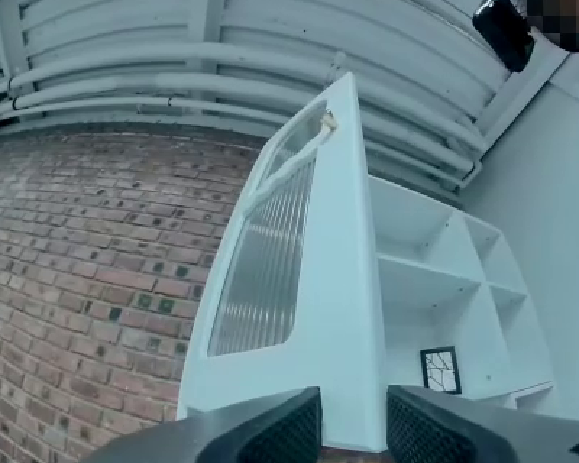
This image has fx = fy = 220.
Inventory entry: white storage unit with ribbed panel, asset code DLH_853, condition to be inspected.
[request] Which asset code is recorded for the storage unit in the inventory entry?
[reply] The recorded asset code is DLH_853.
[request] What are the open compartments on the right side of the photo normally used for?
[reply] They are normally used for storing or displaying items.
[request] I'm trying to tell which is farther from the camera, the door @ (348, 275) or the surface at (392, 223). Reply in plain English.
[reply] It would be the surface at (392, 223).
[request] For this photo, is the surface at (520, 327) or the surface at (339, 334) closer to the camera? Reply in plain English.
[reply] The surface at (339, 334) is closer to the camera.
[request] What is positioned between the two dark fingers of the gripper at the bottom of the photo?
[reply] The edge of a white panel
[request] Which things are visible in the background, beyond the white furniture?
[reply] Brickwork, pale pipes and pale panelling
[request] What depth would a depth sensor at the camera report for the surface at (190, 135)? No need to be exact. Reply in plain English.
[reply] It's roughly 1.23 m from the lens.
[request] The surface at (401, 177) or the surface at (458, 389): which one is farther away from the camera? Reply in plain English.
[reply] The farther one is the surface at (401, 177).
